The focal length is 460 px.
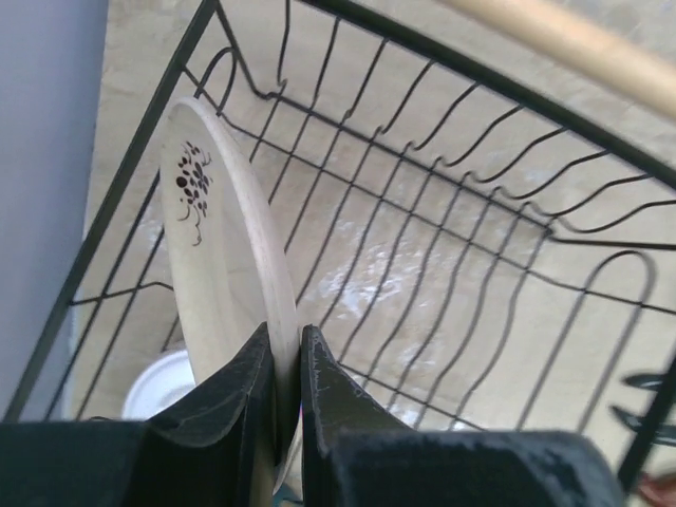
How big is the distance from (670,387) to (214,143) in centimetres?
26.8

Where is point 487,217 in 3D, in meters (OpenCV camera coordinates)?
(0.126, -0.031, 0.392)

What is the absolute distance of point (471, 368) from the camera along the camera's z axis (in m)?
0.40

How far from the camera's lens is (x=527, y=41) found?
18.6 centimetres

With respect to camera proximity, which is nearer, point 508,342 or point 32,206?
point 32,206

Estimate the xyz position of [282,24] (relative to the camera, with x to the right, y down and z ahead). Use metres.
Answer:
(-0.046, -0.188, 0.372)

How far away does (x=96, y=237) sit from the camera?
14.09 inches

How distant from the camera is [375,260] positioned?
1.265 feet

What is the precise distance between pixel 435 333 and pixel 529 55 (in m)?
0.25

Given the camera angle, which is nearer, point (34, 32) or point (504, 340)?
point (34, 32)

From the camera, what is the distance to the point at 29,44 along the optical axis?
0.977 ft

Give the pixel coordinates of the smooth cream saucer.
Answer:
(220, 232)

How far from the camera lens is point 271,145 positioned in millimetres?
371

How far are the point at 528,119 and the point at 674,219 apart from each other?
0.511 ft

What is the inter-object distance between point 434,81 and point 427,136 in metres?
0.05

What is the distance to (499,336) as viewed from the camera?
1.306ft

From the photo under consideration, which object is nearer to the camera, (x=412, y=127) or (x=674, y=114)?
(x=674, y=114)

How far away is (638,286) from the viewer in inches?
16.03
